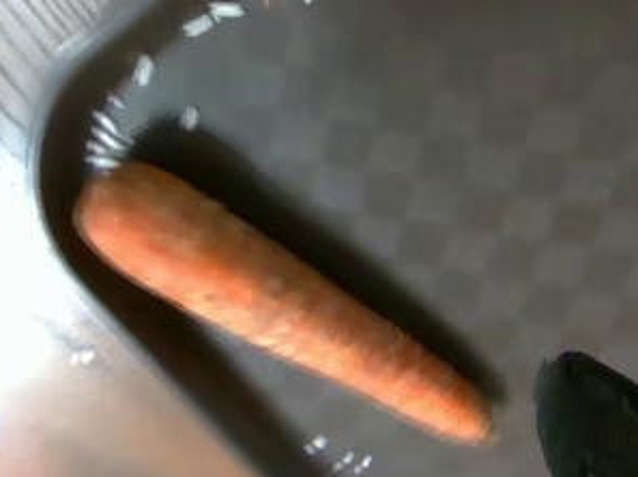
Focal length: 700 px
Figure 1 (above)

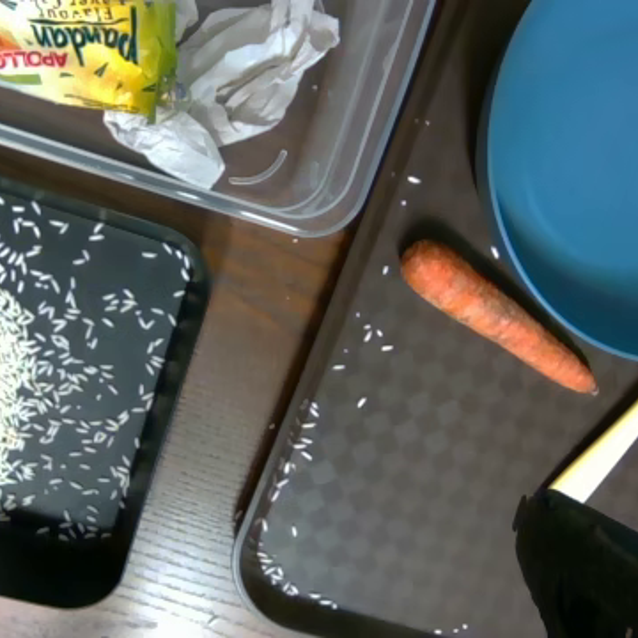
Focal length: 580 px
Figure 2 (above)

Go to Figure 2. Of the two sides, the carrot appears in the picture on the right.
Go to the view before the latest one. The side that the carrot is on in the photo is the left.
